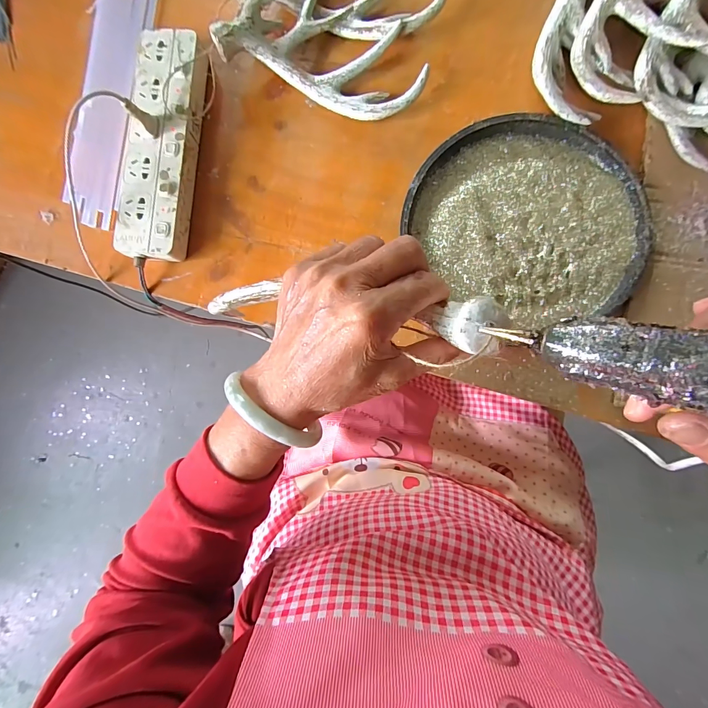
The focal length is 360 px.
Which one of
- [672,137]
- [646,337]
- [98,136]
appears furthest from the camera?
[98,136]

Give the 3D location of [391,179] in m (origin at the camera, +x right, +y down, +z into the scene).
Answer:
(0.041, -0.191, 0.393)

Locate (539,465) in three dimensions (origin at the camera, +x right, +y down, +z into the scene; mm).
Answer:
(219, 132, 425)

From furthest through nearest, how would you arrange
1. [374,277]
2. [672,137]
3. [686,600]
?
[686,600], [672,137], [374,277]

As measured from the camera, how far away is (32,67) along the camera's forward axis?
455 mm

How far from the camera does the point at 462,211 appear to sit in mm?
373

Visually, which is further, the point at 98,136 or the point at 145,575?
the point at 98,136

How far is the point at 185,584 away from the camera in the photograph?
24.0 centimetres

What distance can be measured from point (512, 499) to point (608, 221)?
30.3 cm

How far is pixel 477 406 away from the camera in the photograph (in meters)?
0.480

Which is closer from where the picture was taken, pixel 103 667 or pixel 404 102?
pixel 103 667

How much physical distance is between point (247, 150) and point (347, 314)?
343mm

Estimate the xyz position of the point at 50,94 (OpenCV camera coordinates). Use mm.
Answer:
(-377, -322, 447)

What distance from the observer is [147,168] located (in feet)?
1.289

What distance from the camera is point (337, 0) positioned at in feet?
1.381

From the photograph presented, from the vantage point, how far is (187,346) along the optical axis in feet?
3.582

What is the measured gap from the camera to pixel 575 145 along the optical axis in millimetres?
378

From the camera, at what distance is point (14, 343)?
3.611ft

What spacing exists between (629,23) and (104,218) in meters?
0.581

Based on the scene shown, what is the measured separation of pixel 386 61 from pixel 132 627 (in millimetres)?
553

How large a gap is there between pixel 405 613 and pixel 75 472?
1.235 meters

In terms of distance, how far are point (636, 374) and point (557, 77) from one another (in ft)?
1.237

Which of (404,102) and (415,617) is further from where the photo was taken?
(404,102)
